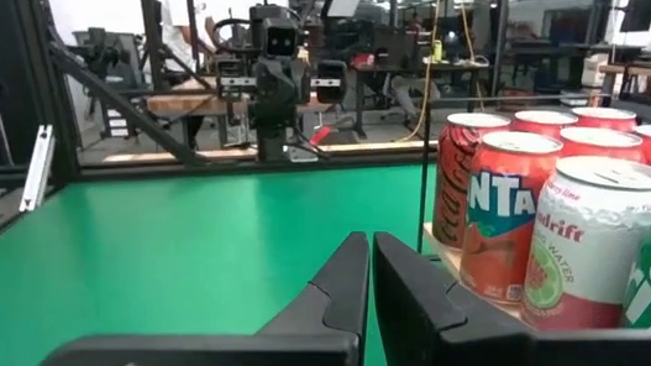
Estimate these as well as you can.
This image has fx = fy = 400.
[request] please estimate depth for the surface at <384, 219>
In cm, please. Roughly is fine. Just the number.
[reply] 59
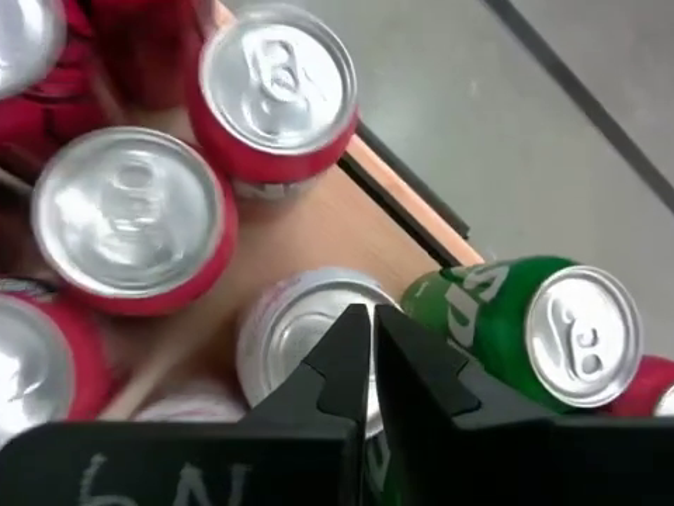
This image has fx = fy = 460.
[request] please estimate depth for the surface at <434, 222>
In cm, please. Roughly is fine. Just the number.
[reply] 34
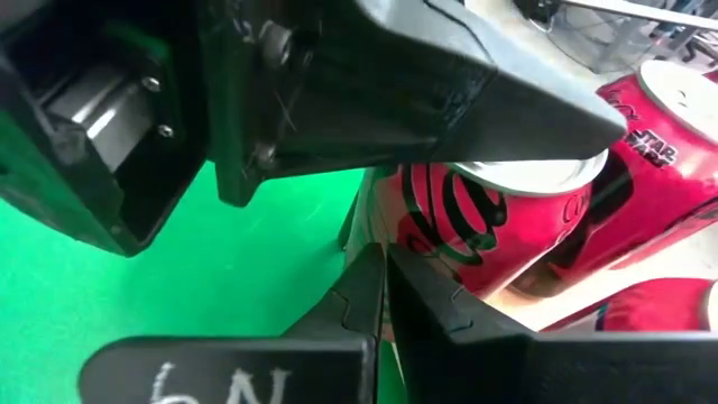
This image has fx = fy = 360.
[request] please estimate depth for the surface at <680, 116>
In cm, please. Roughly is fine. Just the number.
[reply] 13
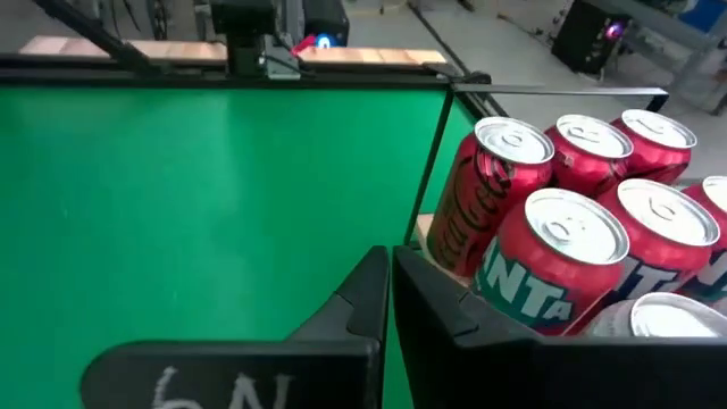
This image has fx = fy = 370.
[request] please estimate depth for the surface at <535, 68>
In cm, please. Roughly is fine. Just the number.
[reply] 292
